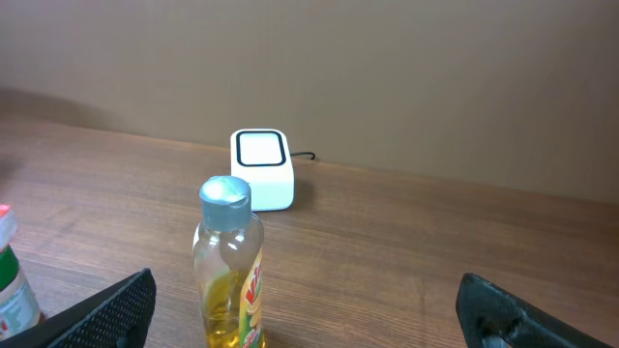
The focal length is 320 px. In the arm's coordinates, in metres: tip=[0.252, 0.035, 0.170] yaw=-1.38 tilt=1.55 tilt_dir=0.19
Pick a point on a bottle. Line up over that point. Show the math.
Bottle: at (228, 246)
Spot straight below the gripper: below the picture
Offset right in the picture ~ -0.045 m
Offset up in the picture ~ 0.084 m
Picture right, in the arm's axes = (cos(yaw), sin(yaw)) = (cos(-1.38), sin(-1.38)) = (0.190, -0.982)
Picture up, in the arm's axes = (-sin(yaw), cos(yaw)) = (0.982, 0.190)
Move = offset right * picture right + offset up * picture up = -0.045 * (0.190, -0.982) + 0.084 * (0.982, 0.190) = (0.074, 0.060) m
Goal = tip + move = (0.252, 0.035) + (0.074, 0.060) = (0.326, 0.095) m
Distance to move = sqrt(0.074**2 + 0.060**2) = 0.095 m
Already lined up (within 0.02 m)? 0.095 >= 0.02, so no
